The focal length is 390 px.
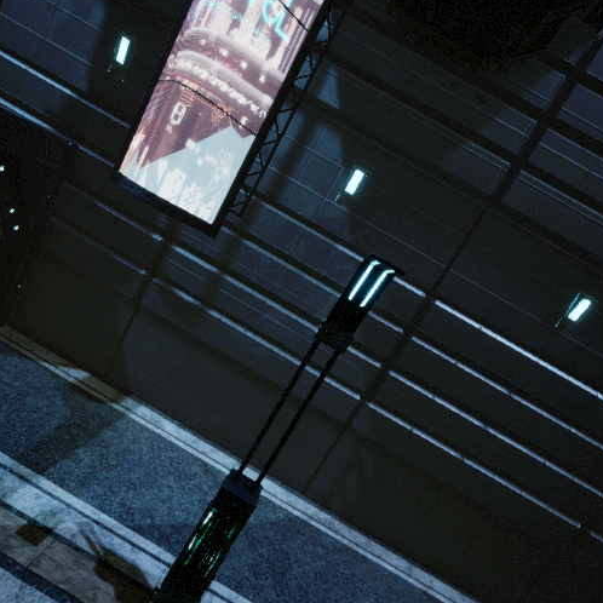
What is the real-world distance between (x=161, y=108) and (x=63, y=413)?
7.16 metres

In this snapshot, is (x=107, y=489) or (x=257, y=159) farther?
(x=257, y=159)

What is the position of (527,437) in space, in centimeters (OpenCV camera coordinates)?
(519, 318, 890)

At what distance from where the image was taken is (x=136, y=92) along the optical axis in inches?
364

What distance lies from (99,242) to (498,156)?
9324 millimetres

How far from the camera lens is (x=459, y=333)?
8851mm

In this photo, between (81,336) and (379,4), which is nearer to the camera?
(379,4)

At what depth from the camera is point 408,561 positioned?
31.0 ft

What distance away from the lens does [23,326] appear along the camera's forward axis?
32.5 ft

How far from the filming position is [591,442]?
880 centimetres

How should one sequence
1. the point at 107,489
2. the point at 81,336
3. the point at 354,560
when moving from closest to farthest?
the point at 107,489 < the point at 354,560 < the point at 81,336

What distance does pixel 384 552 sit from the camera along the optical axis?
30.3 ft

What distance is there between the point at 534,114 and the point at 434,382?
19.7 ft

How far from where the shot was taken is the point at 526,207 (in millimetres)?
8561

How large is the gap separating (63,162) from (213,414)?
693 centimetres

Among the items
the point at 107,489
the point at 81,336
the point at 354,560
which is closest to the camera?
the point at 107,489

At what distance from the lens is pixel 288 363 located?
921 centimetres

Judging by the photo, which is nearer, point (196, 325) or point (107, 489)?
point (107, 489)

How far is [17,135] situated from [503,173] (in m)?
9.82

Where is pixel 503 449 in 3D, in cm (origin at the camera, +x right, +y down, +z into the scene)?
(469, 350, 896)

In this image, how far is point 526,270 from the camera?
29.0 ft

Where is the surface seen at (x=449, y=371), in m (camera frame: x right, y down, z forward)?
(3.39, 1.64, 8.93)

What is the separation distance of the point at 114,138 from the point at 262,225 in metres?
3.98
